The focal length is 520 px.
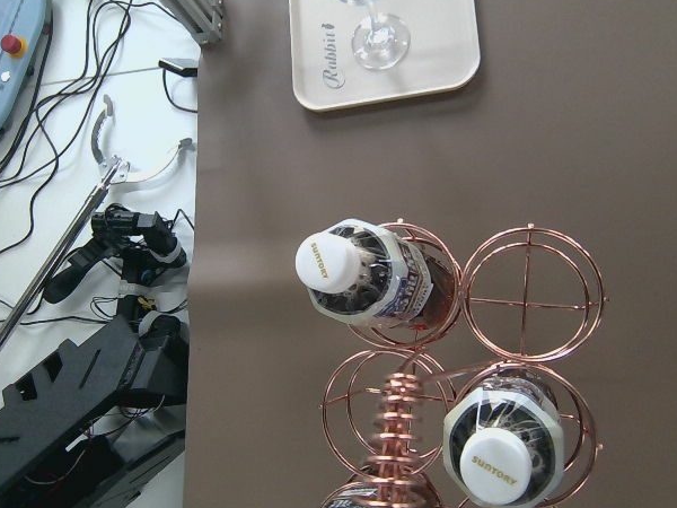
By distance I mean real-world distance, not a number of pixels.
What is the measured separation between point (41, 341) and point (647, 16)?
2.962ft

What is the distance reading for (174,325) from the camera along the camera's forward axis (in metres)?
0.710

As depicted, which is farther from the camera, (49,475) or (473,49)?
(49,475)

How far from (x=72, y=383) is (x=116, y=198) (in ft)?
0.974

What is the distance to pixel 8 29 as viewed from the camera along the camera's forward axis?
866 millimetres

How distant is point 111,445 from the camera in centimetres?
71.1

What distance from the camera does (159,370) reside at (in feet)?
2.014

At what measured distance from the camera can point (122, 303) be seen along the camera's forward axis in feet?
2.373

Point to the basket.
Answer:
[398,431]

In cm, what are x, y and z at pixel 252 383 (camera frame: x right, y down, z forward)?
(-9.9, 14.8, 60.2)

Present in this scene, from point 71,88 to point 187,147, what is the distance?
248 millimetres

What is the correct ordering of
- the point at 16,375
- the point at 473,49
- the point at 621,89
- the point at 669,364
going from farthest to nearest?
the point at 16,375
the point at 473,49
the point at 621,89
the point at 669,364

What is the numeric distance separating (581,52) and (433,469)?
0.478m

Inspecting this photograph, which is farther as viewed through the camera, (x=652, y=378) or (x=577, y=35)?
(x=577, y=35)

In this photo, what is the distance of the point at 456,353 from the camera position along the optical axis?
1.830 feet

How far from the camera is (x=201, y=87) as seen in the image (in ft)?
2.231

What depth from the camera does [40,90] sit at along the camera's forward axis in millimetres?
872

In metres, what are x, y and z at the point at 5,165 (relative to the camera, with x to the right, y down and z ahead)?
(-0.544, -0.145, 0.863)
